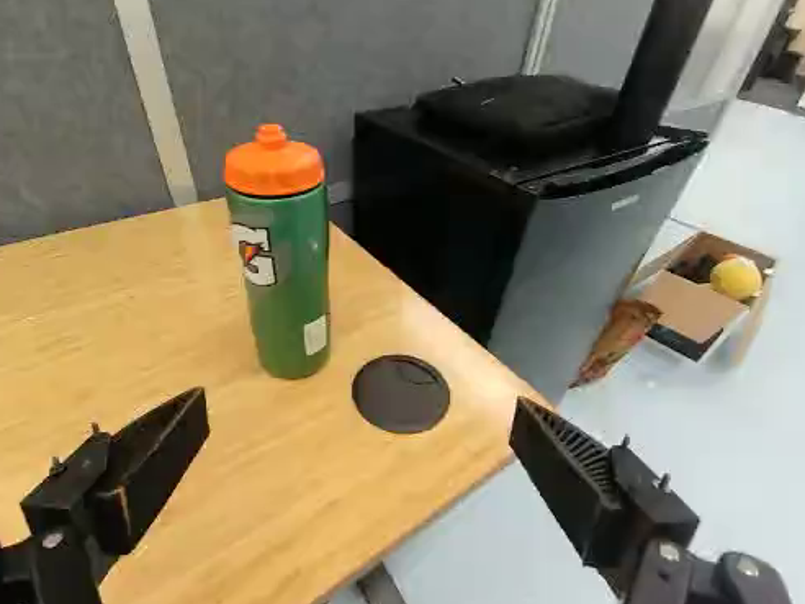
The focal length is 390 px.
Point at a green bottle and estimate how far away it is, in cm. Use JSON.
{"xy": [290, 277], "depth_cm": 29.7}
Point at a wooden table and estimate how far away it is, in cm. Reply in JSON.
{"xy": [35, 331], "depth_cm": 41.4}
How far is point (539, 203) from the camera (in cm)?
48.5
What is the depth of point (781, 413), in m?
1.24
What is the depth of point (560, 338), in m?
0.83
